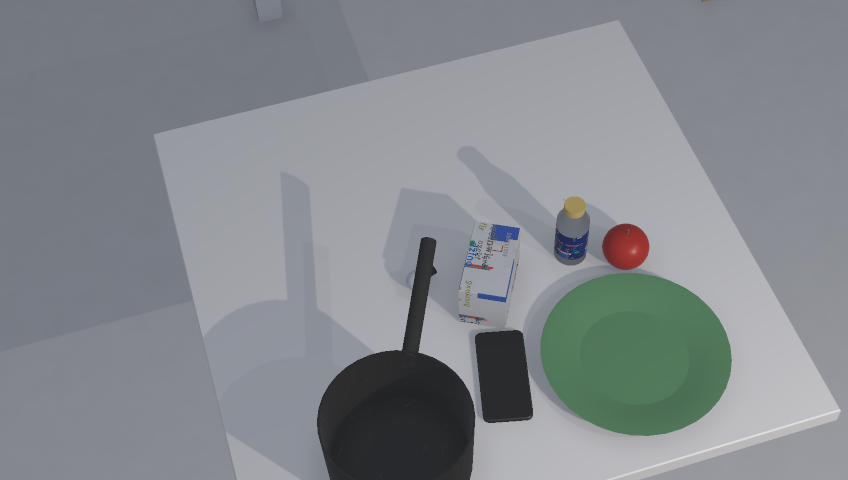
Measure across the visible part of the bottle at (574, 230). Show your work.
Real span ≈ 4.5 cm
Edges: (556, 229), (588, 232)
Apparent span = √((588 − 556)² + (232 − 229)²) = 32 px
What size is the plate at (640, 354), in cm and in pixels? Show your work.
Real span ≈ 26.0 cm
Edges: (541, 354), (730, 354)
Apparent span = 730 − 541 = 189 px
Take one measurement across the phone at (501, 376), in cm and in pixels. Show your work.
Real span ≈ 6.6 cm
Edges: (479, 378), (527, 374)
Apparent span = √((527 − 479)² + (378 − 374)²) = 48 px
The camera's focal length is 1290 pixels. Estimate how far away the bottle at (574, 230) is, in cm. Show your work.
Depth = focal length × real span / apparent span = 1290 × 4.5 / 32 = 181.4 cm
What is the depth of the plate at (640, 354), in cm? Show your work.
Depth = focal length × real span / apparent span = 1290 × 26.0 / 189 = 177.5 cm
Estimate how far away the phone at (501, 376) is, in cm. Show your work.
Depth = focal length × real span / apparent span = 1290 × 6.6 / 48 = 177.4 cm
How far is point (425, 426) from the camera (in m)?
1.739
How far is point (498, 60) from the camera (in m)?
2.143
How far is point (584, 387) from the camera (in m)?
1.762
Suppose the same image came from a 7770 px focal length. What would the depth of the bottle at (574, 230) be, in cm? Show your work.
Depth = focal length × real span / apparent span = 7770 × 4.5 / 32 = 1092.7 cm
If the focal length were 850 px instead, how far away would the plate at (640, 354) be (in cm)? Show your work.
Depth = focal length × real span / apparent span = 850 × 26.0 / 189 = 116.9 cm
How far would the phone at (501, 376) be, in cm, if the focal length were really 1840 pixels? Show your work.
Depth = focal length × real span / apparent span = 1840 × 6.6 / 48 = 253.0 cm
